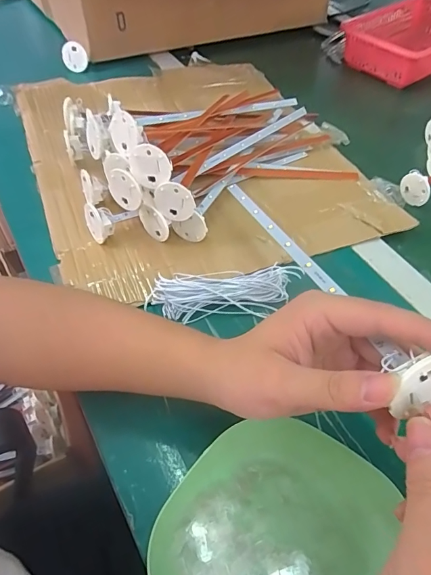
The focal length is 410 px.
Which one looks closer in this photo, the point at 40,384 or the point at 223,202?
the point at 40,384

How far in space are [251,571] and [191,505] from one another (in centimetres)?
5.4

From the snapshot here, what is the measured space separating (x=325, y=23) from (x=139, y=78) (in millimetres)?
498

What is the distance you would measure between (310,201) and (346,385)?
33.4cm

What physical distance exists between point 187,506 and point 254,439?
6.2 cm

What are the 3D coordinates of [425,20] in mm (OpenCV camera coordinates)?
(421, -528, 852)

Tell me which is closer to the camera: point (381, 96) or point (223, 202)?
point (223, 202)

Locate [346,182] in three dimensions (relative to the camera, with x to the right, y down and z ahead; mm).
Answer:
(162, -127, 513)

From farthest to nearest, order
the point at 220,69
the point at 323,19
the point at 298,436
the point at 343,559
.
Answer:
the point at 323,19 → the point at 220,69 → the point at 298,436 → the point at 343,559

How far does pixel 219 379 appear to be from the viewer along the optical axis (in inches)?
8.73

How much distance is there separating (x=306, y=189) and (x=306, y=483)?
1.130 feet

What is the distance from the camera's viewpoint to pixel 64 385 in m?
0.302

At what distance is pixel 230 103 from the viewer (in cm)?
58.9

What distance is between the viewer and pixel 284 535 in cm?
24.8

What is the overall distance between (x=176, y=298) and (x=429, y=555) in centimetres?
27.8

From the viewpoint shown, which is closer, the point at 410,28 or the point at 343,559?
the point at 343,559

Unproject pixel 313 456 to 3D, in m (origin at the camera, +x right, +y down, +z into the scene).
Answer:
(0.068, 0.118, 0.270)

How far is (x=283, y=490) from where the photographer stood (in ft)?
0.866

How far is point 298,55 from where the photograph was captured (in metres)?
0.849

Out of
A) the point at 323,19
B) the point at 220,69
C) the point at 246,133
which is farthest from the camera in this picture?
the point at 323,19

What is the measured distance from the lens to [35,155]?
0.556 m

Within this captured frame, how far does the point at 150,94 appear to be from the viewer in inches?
25.67

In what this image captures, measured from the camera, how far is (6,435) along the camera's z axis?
46.3 centimetres
